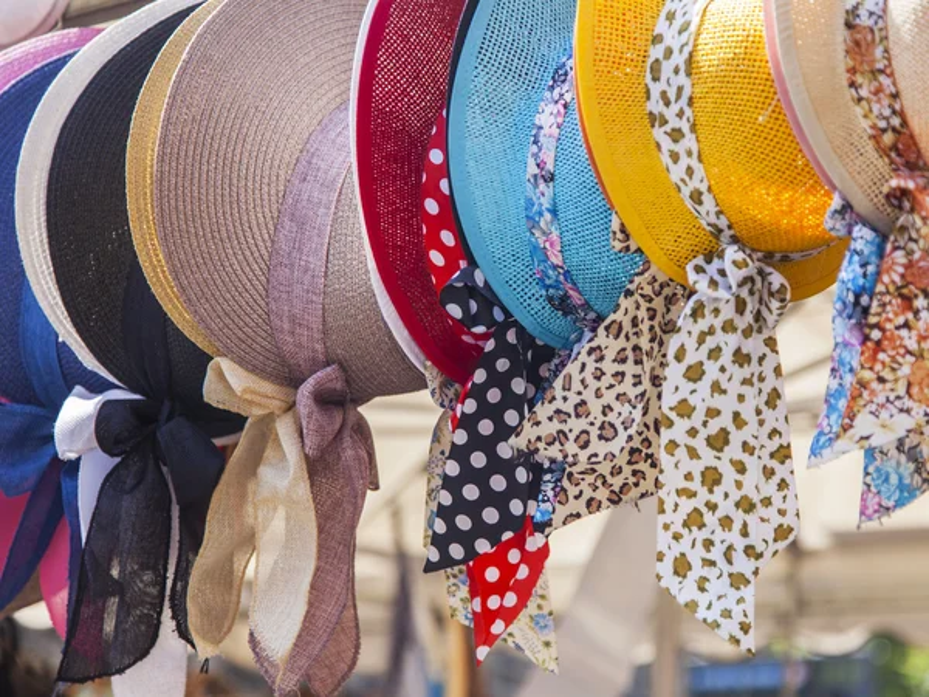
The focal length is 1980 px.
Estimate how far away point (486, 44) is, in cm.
135.9
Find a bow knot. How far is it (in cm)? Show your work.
Location: (726, 443)
Edges: (717, 632), (733, 245)
Size in pixels = sqrt((733 - 717)^2 + (632 - 245)^2) = 387 px
True size: about 24.6 cm
Distance from the camera = focal length * true size / size in pixels = 1980 * 24.6 / 387 = 125.9 cm
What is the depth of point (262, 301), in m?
1.51
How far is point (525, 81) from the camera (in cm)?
137.5
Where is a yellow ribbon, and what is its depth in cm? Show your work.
Location: (256, 522)
Edges: (262, 380), (265, 652)
Size in pixels = sqrt((265 - 262)^2 + (652 - 380)^2) = 272 px
True size: about 20.9 cm
Distance from the camera = focal length * true size / size in pixels = 1980 * 20.9 / 272 = 152.1 cm
